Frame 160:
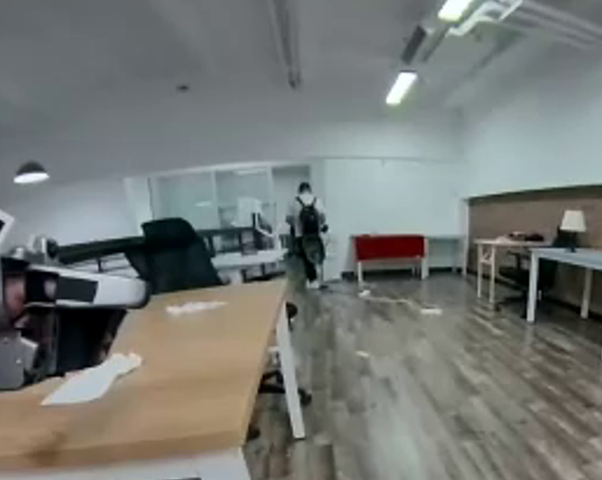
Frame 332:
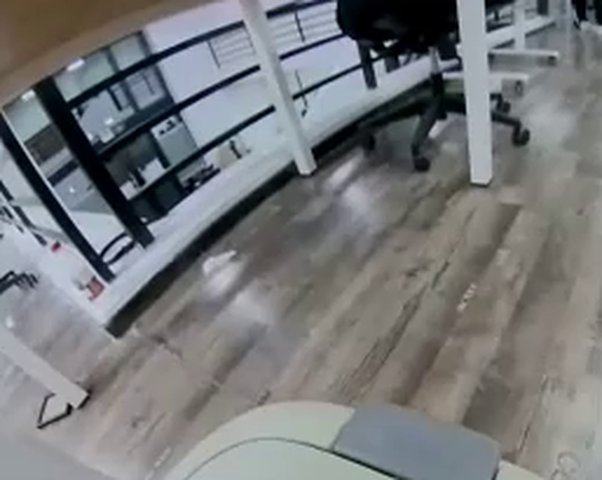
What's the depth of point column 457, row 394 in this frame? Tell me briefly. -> That's 0.51 m.
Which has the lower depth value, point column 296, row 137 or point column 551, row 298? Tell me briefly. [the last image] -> Should be point column 551, row 298.
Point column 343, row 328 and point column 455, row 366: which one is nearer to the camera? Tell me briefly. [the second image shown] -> Point column 455, row 366, by the look of it.
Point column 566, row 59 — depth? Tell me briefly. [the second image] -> Its depth is about 2.22 m.
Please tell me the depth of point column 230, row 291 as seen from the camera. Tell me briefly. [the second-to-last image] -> Somewhere near 1.45 m.
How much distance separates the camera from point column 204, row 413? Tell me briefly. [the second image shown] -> That's 0.71 m.
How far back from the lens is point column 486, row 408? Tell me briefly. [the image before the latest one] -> The camera is 1.54 m from point column 486, row 408.
